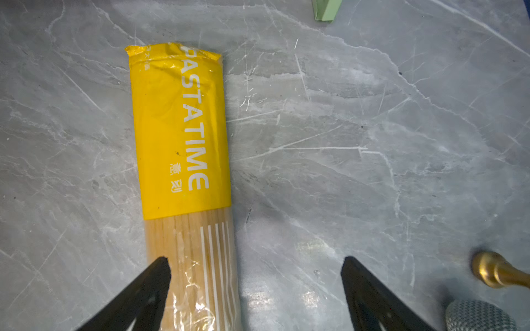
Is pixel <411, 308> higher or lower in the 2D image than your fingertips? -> lower
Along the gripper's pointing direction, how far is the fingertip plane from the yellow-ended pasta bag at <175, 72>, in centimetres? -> 11.7
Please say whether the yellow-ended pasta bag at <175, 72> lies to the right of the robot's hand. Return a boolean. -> false
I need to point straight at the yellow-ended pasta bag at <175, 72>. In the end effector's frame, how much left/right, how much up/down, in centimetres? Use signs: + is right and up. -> -7.0, 7.8
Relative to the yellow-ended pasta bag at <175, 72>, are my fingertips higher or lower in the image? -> lower
